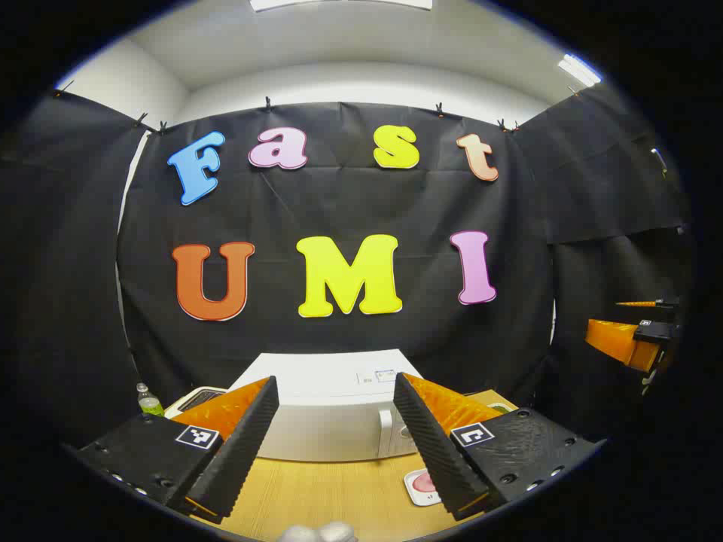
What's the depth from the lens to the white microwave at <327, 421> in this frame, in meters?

Approx. 0.343 m.

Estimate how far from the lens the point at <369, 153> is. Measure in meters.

Approx. 0.798 m.

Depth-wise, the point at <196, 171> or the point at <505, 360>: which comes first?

The point at <196, 171>.

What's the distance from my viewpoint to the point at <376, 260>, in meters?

Approx. 0.765 m.

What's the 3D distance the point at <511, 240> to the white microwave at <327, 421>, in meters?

Approx. 0.919 m.

